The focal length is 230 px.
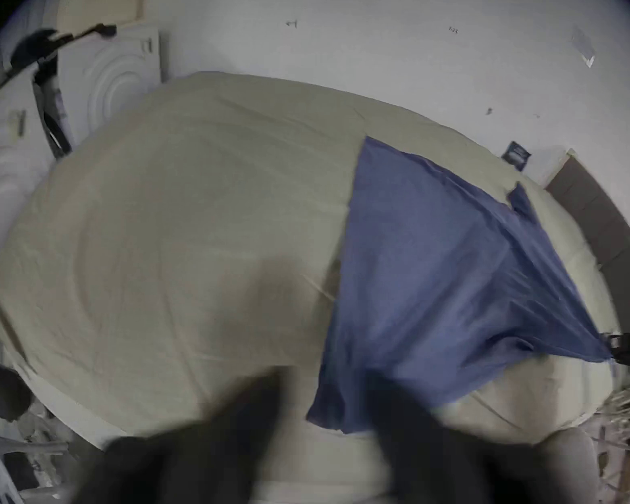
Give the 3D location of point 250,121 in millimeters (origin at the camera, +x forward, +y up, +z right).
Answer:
(446, 290, -143)

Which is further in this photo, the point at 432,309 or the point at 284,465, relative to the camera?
the point at 432,309

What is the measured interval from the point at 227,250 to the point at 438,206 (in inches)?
11.98

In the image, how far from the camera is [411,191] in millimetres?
325

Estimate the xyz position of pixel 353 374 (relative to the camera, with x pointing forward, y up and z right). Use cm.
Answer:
(15.0, -9.0, 2.8)

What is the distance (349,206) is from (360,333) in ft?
0.638

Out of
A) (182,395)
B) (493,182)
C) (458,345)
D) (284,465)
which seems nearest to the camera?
(284,465)

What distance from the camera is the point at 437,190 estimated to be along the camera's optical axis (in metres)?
0.351

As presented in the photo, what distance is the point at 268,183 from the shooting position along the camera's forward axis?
12.77 inches

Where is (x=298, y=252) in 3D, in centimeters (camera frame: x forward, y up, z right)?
(26.1, 0.0, -1.9)

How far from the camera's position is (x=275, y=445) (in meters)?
0.143

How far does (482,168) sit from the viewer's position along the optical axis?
61.5cm

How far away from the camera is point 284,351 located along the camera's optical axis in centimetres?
19.4

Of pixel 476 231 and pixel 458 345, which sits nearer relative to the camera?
pixel 458 345

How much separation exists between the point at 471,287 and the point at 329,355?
7.18 inches

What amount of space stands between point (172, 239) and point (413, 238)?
0.940ft

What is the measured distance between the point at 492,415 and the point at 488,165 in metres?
0.845

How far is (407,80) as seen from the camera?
78.3 centimetres

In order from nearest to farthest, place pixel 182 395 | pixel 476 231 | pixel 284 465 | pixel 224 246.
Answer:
pixel 284 465 → pixel 182 395 → pixel 224 246 → pixel 476 231

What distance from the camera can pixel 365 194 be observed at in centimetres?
31.4

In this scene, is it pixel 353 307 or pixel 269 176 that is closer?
pixel 353 307

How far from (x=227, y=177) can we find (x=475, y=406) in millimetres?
456

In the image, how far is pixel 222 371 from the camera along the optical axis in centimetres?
17.3
